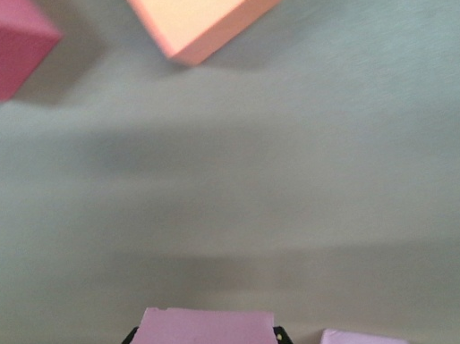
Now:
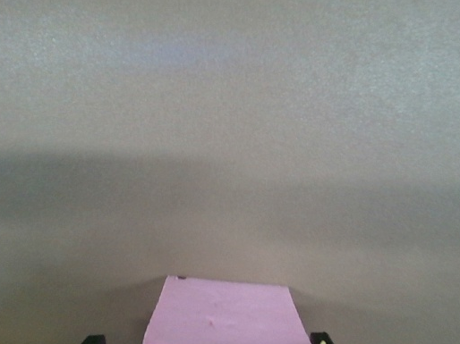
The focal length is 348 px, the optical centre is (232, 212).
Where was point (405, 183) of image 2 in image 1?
[137, 263]
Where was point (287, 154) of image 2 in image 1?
[64, 254]
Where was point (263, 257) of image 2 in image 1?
[73, 311]
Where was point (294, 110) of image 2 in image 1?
[59, 230]
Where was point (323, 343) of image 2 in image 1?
on the gripper
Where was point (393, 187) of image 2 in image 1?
[131, 266]
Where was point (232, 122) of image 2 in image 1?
[28, 241]
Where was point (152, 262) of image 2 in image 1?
[15, 317]
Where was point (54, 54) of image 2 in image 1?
out of view
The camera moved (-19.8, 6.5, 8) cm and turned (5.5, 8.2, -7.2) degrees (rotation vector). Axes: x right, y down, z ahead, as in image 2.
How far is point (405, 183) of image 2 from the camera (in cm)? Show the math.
Same point in image 1: (137, 263)
Lens distortion: small
With the camera's turn undone = (137, 263) rotated by (-5.5, -8.2, 7.2) degrees = (70, 285)
Shift in x = 70 - 405 = -335 px
Pixels from centre = 70 - 232 = -162 px
Depth = (focal length * move right - pixels from centre * move ahead) / shift = (348 * (-19.8) - (-162) * 8) / (-335) = (-6890.4 - (-1296)) / (-335) = -5594.4 / (-335) = 16.7 cm
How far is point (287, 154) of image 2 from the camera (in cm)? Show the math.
Same point in image 1: (64, 254)
Lens distortion: small
With the camera's turn undone = (64, 254) rotated by (-5.5, -8.2, 7.2) degrees = (-12, 266)
Shift in x = -12 - 287 = -299 px
Pixels from centre = -12 - 232 = -244 px
Depth = (focal length * move right - pixels from centre * move ahead) / shift = (348 * (-19.8) - (-244) * 8) / (-299) = (-6890.4 - (-1952)) / (-299) = -4938.4 / (-299) = 16.5 cm
